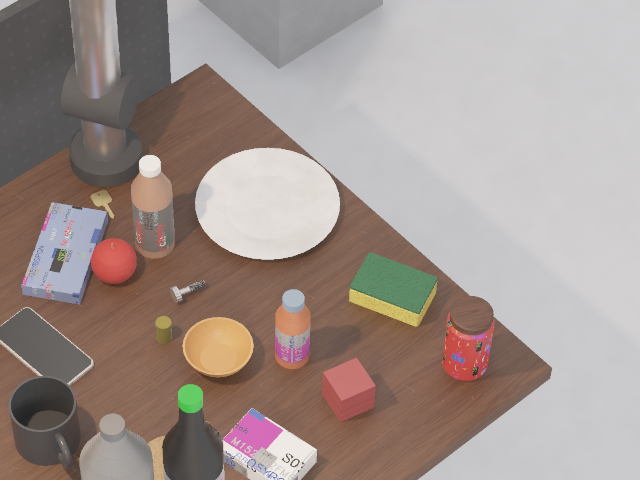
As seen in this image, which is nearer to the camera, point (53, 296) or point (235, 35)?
point (53, 296)

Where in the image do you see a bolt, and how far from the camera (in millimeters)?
[184,291], 2825 millimeters

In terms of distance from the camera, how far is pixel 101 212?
290.1 cm

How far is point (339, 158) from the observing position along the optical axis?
12.861ft

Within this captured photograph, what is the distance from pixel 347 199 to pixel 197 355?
1.181 feet

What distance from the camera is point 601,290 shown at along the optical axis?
12.247 feet

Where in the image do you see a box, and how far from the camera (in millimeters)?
(64, 253), 2852 millimeters

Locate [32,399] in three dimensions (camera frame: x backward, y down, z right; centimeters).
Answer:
(-267.8, 21.5, -38.7)

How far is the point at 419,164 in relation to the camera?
12.846ft

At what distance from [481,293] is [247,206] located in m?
0.90

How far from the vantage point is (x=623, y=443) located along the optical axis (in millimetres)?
3523

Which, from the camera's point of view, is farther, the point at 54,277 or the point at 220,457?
the point at 54,277

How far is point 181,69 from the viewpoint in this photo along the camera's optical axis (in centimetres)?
405.9

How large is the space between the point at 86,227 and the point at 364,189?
1080 millimetres

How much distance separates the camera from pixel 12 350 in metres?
2.76

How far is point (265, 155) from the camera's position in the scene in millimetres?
2991

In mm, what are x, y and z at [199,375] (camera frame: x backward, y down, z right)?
(-2755, 188, -167)

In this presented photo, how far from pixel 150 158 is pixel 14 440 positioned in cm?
43.1

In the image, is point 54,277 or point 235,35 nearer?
point 54,277
